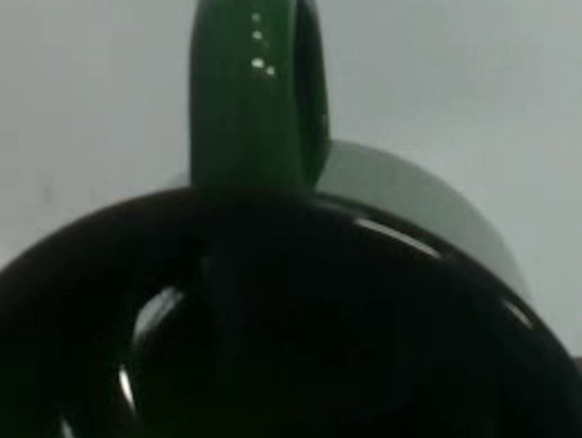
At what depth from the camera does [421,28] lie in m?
0.323

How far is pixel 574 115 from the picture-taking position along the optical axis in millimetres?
318

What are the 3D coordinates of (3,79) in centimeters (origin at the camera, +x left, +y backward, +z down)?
(7.1, -33.7, -3.4)

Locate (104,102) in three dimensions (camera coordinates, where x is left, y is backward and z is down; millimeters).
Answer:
(46, -334, -29)

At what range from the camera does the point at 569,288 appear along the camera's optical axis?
319 millimetres

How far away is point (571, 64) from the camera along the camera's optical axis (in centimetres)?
31.8

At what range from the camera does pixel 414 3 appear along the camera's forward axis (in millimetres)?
323

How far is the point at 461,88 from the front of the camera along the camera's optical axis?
1.056 ft

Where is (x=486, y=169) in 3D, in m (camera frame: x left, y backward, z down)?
(-0.046, -0.321, -0.012)

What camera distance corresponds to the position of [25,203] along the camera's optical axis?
336mm

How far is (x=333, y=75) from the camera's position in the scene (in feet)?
1.069

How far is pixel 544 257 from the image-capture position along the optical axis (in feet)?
1.048
